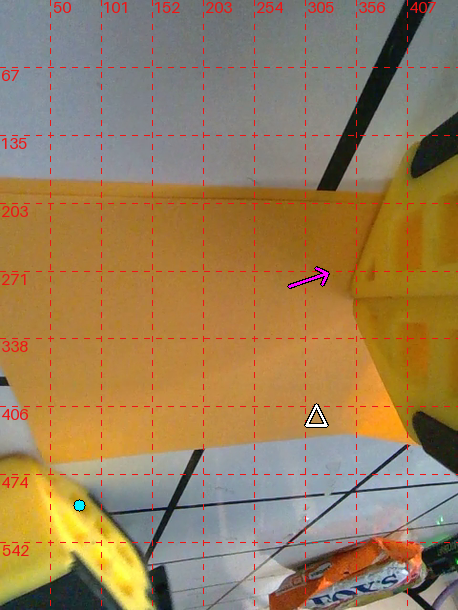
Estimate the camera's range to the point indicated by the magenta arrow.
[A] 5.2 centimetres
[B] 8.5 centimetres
[B]
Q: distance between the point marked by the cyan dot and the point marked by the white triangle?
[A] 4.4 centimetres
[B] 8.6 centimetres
[B]
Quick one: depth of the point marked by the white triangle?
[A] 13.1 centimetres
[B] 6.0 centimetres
[A]
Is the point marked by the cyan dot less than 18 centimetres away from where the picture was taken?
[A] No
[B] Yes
[B]
